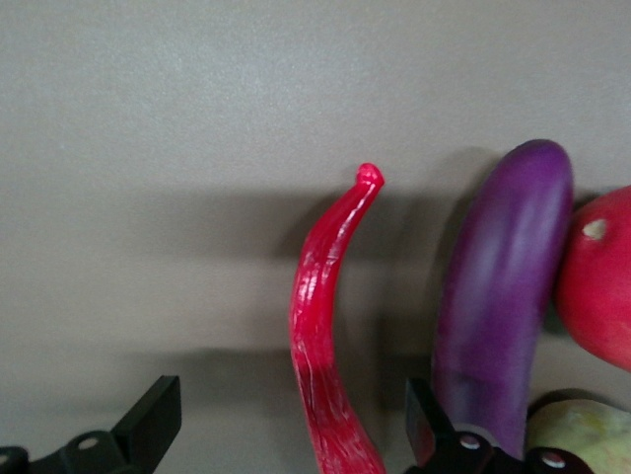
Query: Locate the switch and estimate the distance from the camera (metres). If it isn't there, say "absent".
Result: absent
